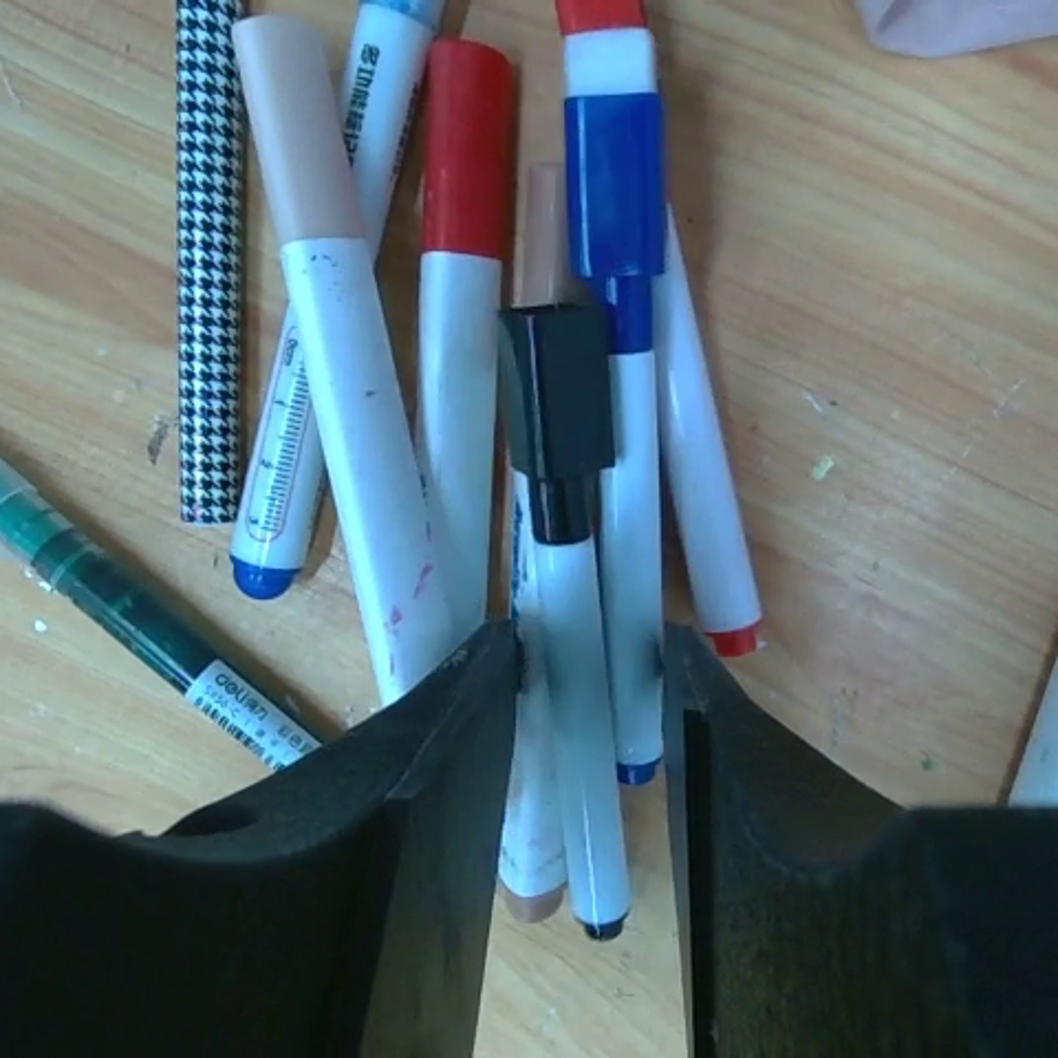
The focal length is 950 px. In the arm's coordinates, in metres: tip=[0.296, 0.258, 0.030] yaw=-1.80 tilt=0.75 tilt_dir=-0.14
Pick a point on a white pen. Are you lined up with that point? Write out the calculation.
White pen: at (569, 585)
Spot straight below the gripper: (588, 647)
Gap right in the image ≈ -0.002 m
Gap up in the image ≈ 0.012 m
Image right, in the arm's axes = (cos(yaw), sin(yaw)) = (cos(-1.80), sin(-1.80)) = (-0.227, -0.974)
Image up, in the arm's axes = (-sin(yaw), cos(yaw)) = (0.974, -0.227)
Move = gap right × image right + gap up × image up = -0.002 × (-0.227, -0.974) + 0.012 × (0.974, -0.227) = (0.012, -0.001) m
New position = tip + move = (0.296, 0.258) + (0.012, -0.001) = (0.308, 0.257) m
Distance to move = √(0.012² + (-0.001)²) = 0.012 m
Lined up (within 0.02 m)? 0.012 < 0.02, so yes
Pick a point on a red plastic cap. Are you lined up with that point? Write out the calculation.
Red plastic cap: at (468, 144)
Spot straight below the gripper: (588, 647)
Gap right in the image ≈ -0.018 m
Gap up in the image ≈ 0.076 m
Image right, in the arm's axes = (cos(yaw), sin(yaw)) = (cos(-1.80), sin(-1.80)) = (-0.227, -0.974)
Image up, in the arm's axes = (-sin(yaw), cos(yaw)) = (0.974, -0.227)
Move = gap right × image right + gap up × image up = -0.018 × (-0.227, -0.974) + 0.076 × (0.974, -0.227) = (0.078, 0.000) m
New position = tip + move = (0.296, 0.258) + (0.078, 0.000) = (0.374, 0.258) m
Distance to move = √(0.078² + 0.000²) = 0.078 m
Lined up (within 0.02 m)? 0.078 ≥ 0.02, so no
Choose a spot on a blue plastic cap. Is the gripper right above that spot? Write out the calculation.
Blue plastic cap: at (613, 188)
Spot straight below the gripper: (588, 647)
Gap right in the image ≈ 0.005 m
Gap up in the image ≈ 0.066 m
Image right, in the arm's axes = (cos(yaw), sin(yaw)) = (cos(-1.80), sin(-1.80)) = (-0.227, -0.974)
Image up, in the arm's axes = (-sin(yaw), cos(yaw)) = (0.974, -0.227)
Move = gap right × image right + gap up × image up = 0.005 × (-0.227, -0.974) + 0.066 × (0.974, -0.227) = (0.063, -0.020) m
New position = tip + move = (0.296, 0.258) + (0.063, -0.020) = (0.359, 0.238) m
Distance to move = √(0.063² + (-0.020)²) = 0.066 m
Lined up (within 0.02 m)? 0.066 ≥ 0.02, so no
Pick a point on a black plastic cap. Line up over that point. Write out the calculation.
Black plastic cap: at (556, 397)
Spot straight below the gripper: (588, 647)
Gap right in the image ≈ -0.002 m
Gap up in the image ≈ 0.039 m
Image right, in the arm's axes = (cos(yaw), sin(yaw)) = (cos(-1.80), sin(-1.80)) = (-0.227, -0.974)
Image up, in the arm's axes = (-sin(yaw), cos(yaw)) = (0.974, -0.227)
Move = gap right × image right + gap up × image up = -0.002 × (-0.227, -0.974) + 0.039 × (0.974, -0.227) = (0.038, -0.007) m
New position = tip + move = (0.296, 0.258) + (0.038, -0.007) = (0.334, 0.251) m
Distance to move = √(0.038² + (-0.007)²) = 0.039 m
Lined up before the move (within 0.02 m)? 0.039 ≥ 0.02, so no
